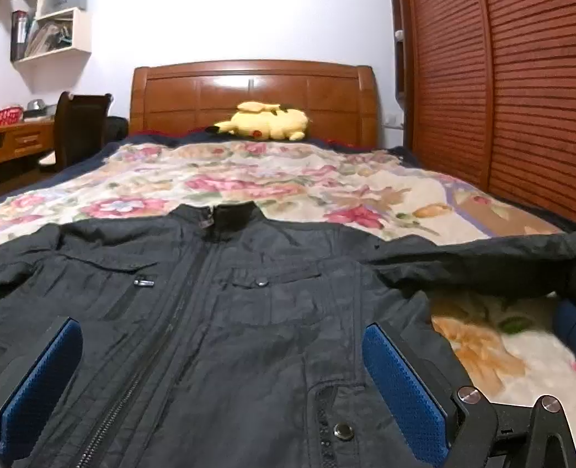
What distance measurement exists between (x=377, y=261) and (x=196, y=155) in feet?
4.097

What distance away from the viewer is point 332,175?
1.142 meters

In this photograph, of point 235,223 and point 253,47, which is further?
point 253,47

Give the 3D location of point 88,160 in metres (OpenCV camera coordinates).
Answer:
(-0.880, -0.330, 1.307)

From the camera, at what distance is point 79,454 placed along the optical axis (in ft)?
0.453

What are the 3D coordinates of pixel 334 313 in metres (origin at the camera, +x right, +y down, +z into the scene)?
(0.049, 0.080, 0.340)

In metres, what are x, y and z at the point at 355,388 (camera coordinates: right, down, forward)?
(0.055, 0.116, 0.238)

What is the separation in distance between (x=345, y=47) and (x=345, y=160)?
34.62 inches

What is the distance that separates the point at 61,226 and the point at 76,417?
42.2cm

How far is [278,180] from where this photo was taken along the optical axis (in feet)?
3.580

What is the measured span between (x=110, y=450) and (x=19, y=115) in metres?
2.078

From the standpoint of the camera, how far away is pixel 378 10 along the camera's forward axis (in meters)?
1.754

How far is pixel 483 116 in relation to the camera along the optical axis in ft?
3.172

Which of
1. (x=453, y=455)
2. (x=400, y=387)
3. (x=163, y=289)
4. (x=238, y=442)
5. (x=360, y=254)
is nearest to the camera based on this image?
(x=453, y=455)

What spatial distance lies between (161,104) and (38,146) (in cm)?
76.9

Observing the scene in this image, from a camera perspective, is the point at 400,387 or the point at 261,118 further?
the point at 261,118

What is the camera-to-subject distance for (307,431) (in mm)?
193

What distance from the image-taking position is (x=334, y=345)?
29.0 centimetres

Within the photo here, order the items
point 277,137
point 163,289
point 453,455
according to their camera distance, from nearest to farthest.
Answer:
1. point 453,455
2. point 163,289
3. point 277,137

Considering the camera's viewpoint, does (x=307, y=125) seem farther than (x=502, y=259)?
Yes

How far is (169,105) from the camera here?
5.892ft

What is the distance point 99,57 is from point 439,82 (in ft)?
6.554

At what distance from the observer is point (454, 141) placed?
1187 mm
